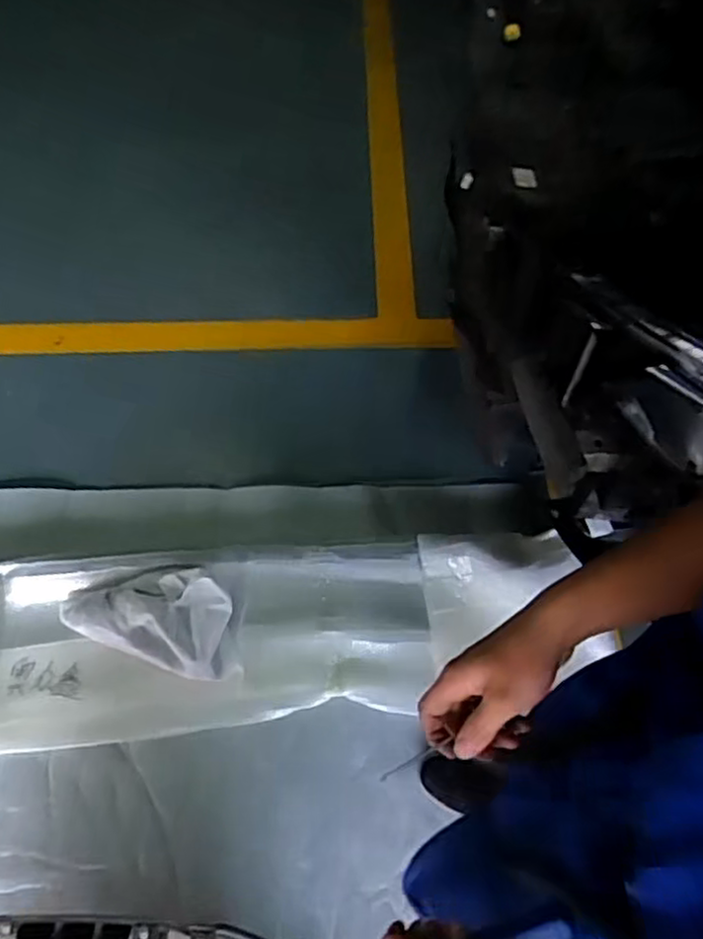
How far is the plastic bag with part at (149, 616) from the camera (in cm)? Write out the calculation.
Edges: (65, 599), (239, 668)
Actual size ≈ 39.3 cm
Size in the image = √((239 - 65)² + (668 - 599)²) = 187 px
Focal length ≈ 690 px
Depth = focal length · actual size / size in the image = 690 · 39.3 / 187 = 145.0 cm
